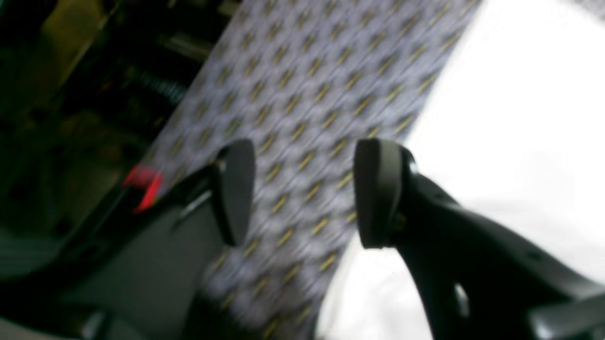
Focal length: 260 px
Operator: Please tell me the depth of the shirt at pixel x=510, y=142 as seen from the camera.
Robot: About 0.191 m.
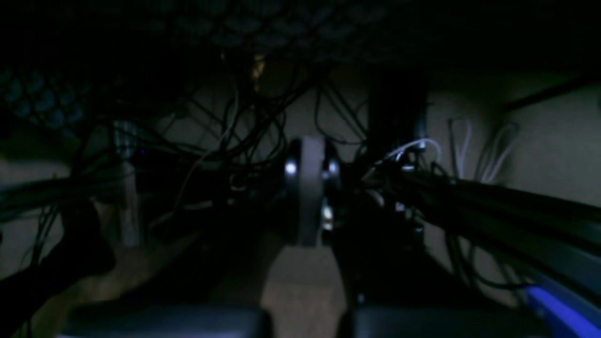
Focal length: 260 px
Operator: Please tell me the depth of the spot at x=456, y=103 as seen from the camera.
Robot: About 0.381 m.
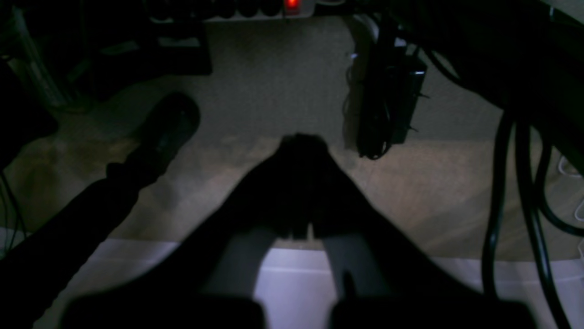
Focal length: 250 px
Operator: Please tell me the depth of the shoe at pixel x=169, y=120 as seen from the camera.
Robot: About 0.596 m.
